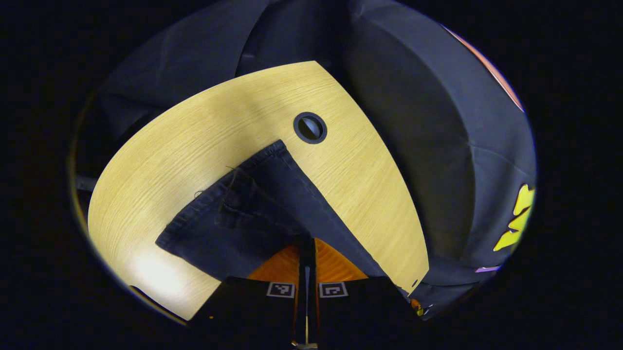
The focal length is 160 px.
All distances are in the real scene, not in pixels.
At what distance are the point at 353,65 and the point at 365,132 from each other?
192 mm

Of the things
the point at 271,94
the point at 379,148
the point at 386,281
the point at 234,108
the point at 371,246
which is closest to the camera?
the point at 386,281

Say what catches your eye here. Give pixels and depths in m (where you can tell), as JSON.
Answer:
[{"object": "round dark grommet", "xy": [309, 128], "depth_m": 0.214}, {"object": "table", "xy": [171, 150]}]

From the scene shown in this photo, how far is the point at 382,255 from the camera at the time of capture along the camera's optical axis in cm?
25.8

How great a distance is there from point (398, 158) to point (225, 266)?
441mm

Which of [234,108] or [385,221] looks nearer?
[234,108]

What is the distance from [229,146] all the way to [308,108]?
13.5 centimetres

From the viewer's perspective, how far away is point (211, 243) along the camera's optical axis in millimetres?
120

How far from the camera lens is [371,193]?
25.9 cm

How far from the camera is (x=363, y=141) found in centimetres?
27.1

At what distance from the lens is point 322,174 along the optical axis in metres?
0.213

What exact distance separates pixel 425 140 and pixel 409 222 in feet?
0.757

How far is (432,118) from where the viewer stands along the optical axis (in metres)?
0.225

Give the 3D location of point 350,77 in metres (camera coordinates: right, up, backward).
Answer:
(0.093, 0.273, -0.286)

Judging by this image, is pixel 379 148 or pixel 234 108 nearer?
pixel 234 108

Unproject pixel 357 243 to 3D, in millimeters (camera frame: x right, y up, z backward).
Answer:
(73, -117, -219)

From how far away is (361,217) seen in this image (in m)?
0.240

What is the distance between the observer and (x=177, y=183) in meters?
0.122
